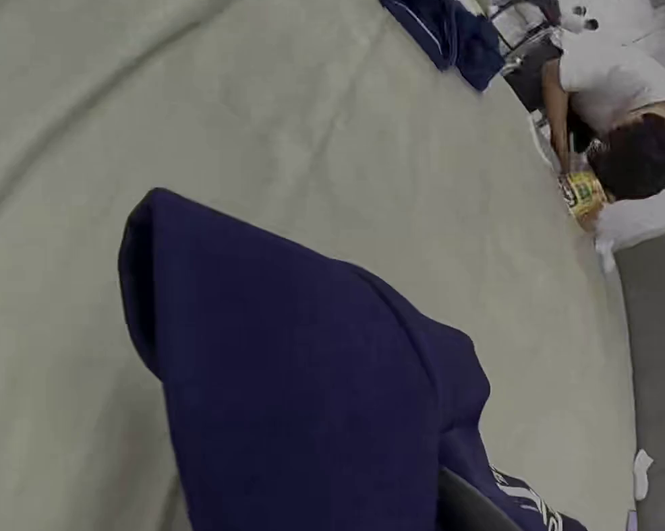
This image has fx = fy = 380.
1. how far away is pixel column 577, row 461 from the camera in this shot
45.8 cm
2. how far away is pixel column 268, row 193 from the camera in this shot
27.2 cm
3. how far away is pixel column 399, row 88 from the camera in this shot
44.9 cm
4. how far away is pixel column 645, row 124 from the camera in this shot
68.7 cm
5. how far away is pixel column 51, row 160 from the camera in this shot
18.3 cm
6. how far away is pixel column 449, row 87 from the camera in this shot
56.4 cm
